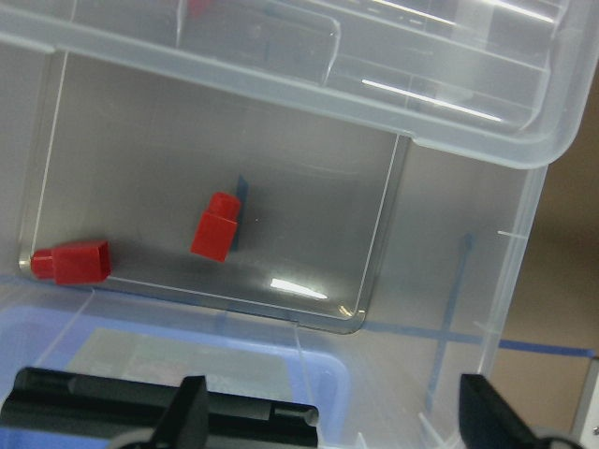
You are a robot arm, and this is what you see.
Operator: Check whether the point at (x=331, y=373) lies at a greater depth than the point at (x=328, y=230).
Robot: No
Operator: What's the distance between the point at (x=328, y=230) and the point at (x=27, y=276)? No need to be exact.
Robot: 27 centimetres
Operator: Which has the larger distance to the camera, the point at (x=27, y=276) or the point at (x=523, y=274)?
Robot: The point at (x=523, y=274)
